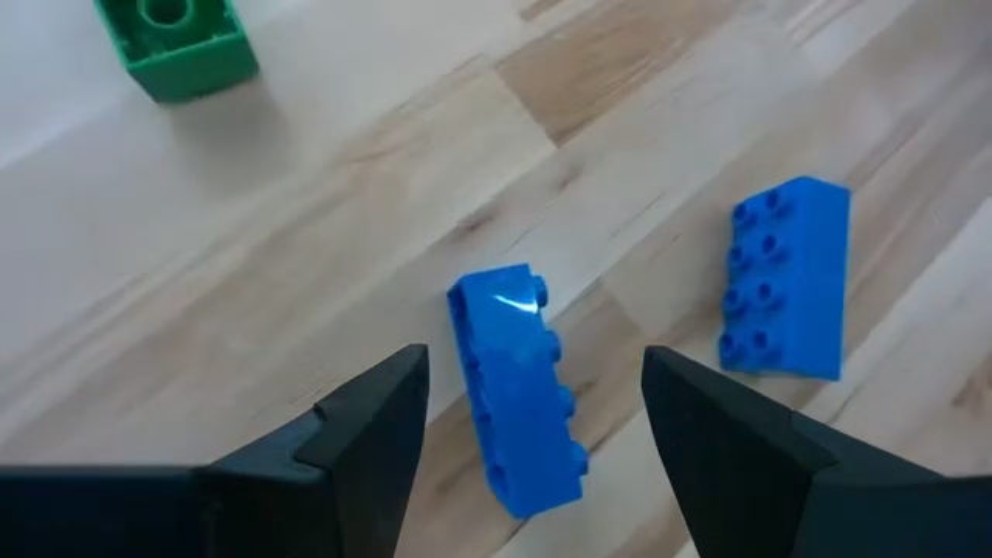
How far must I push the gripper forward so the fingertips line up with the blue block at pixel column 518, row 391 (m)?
Approx. 0.017 m.
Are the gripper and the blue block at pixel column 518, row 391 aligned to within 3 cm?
Yes.
